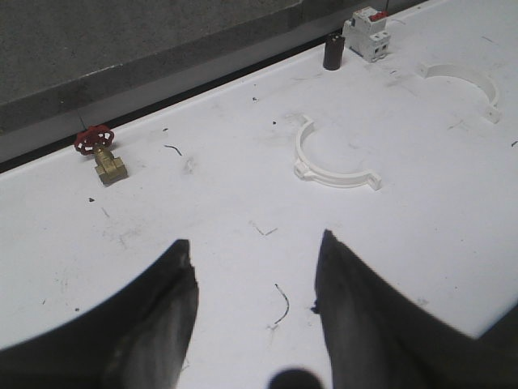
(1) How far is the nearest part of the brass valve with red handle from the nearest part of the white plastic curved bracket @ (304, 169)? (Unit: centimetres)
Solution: 21.3 cm
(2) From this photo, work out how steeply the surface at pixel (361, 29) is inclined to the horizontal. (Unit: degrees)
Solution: 88°
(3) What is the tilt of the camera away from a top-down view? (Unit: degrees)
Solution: 38°
